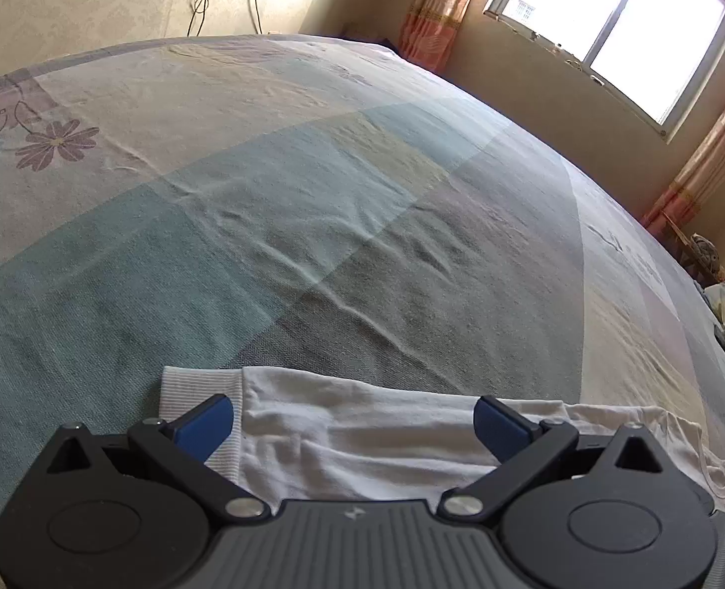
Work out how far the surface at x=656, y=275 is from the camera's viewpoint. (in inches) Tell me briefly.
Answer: 29.1 inches from the camera.
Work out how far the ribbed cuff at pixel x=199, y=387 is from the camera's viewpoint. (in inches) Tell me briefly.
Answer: 6.9 inches from the camera.
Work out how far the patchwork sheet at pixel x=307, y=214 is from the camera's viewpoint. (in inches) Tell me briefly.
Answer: 12.2 inches from the camera.
